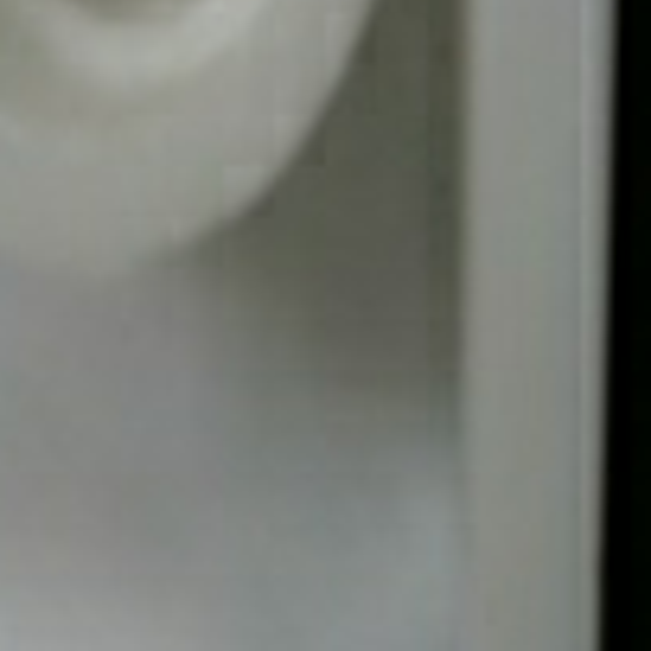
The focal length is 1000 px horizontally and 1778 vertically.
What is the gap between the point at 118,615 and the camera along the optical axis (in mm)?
107

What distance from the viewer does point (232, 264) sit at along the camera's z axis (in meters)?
0.101

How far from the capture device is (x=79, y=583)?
10.7 cm

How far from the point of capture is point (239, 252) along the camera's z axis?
0.101m
